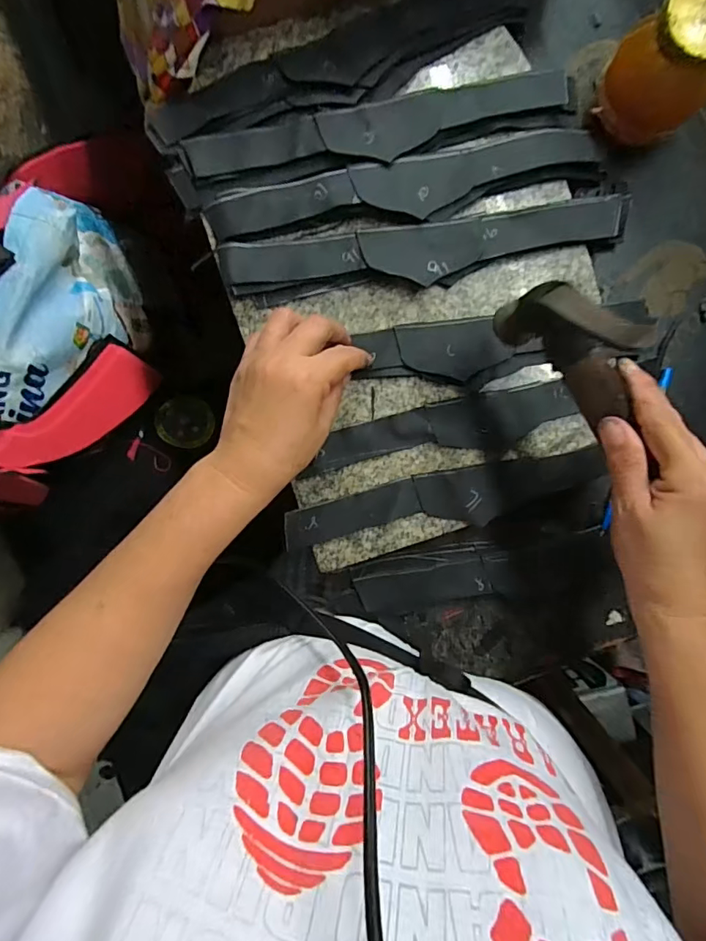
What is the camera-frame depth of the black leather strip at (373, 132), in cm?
36.8
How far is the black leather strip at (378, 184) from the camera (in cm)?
37.2
